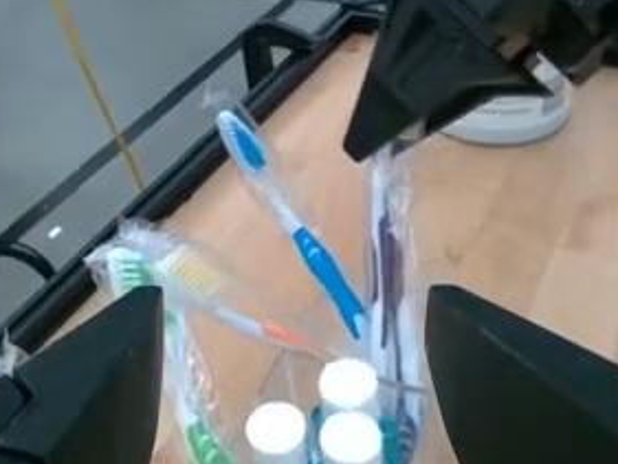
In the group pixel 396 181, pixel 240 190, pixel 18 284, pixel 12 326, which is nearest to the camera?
pixel 396 181

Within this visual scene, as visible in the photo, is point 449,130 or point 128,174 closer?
point 449,130

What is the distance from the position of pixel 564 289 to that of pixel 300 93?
0.955 ft

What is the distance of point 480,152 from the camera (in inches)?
21.20

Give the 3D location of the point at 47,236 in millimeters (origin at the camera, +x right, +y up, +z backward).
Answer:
(-695, -12, -1828)

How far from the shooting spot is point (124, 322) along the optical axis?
9.0 centimetres

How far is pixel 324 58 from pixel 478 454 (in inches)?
23.65

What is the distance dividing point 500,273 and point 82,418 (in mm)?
404

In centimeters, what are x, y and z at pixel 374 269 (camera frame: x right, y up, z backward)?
(2.8, -1.6, -32.8)

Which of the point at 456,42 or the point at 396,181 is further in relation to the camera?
the point at 396,181

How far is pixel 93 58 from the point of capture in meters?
2.604

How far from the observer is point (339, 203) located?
20.04 inches

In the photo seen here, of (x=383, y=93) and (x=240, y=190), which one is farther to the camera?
(x=240, y=190)

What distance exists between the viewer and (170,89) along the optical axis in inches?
93.08

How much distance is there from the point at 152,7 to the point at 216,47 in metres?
0.546

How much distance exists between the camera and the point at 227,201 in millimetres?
522

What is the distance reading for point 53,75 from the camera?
2527mm

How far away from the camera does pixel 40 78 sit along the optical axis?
8.275 feet

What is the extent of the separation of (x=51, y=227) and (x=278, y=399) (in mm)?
1623

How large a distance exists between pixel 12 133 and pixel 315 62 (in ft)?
6.202

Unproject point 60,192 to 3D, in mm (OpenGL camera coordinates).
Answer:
(-716, 113, -1980)

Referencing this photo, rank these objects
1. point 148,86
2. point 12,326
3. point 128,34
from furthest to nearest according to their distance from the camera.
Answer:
point 128,34, point 148,86, point 12,326

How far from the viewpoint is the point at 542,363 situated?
0.082m
